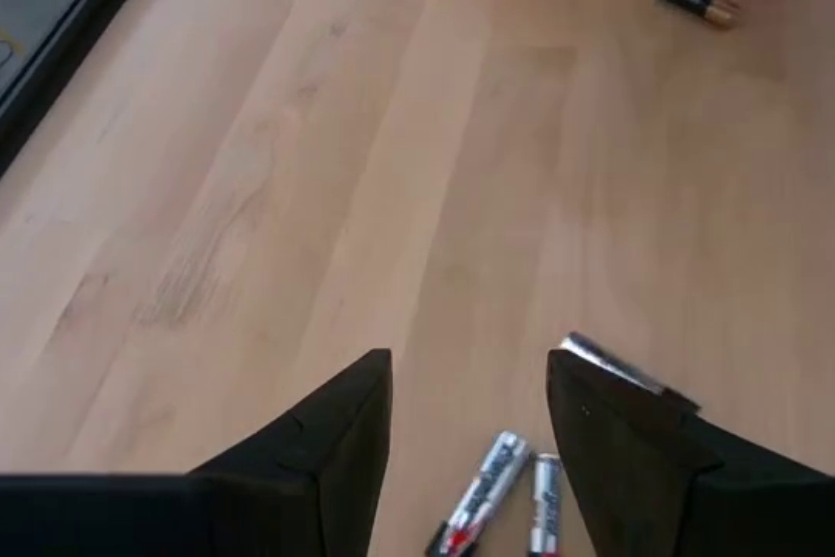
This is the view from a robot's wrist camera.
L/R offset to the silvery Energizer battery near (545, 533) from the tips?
Right by 3 cm.
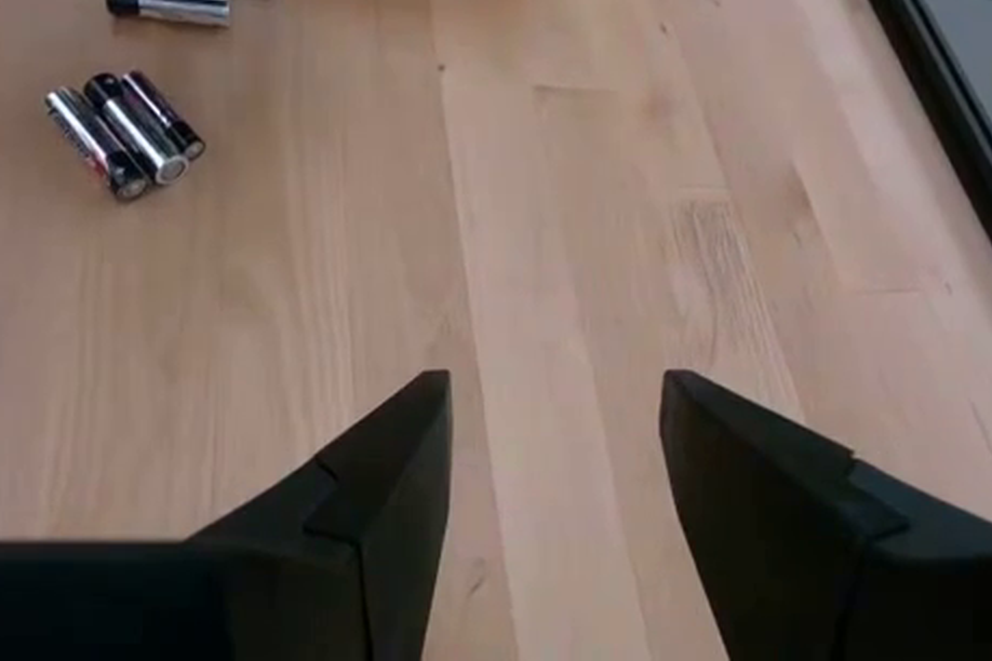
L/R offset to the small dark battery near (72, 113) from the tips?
Left by 17 cm.
